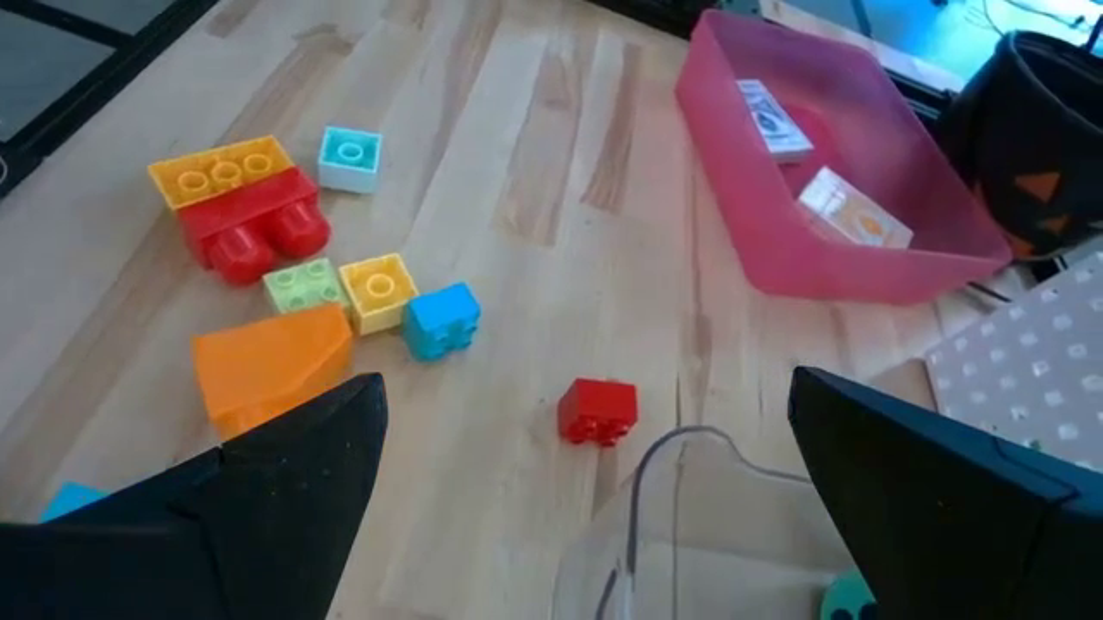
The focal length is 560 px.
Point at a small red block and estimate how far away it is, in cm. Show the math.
Pixel: (598, 412)
Endpoints: (559, 408), (636, 417)
Span in pixels = √((636 - 559)² + (417 - 408)²) = 78 px
Real span ≈ 3.9 cm
Distance = focal length × real span / span in pixels = 560 × 3.9 / 78 = 28.0 cm
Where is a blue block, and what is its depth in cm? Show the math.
Pixel: (442, 319)
Endpoints: (403, 335), (480, 310)
Span in pixels = √((480 - 403)² + (335 - 310)²) = 81 px
Real span ≈ 4.1 cm
Distance = focal length × real span / span in pixels = 560 × 4.1 / 81 = 28.3 cm
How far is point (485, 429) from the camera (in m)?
0.28
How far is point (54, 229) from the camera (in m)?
0.27
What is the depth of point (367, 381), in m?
0.10
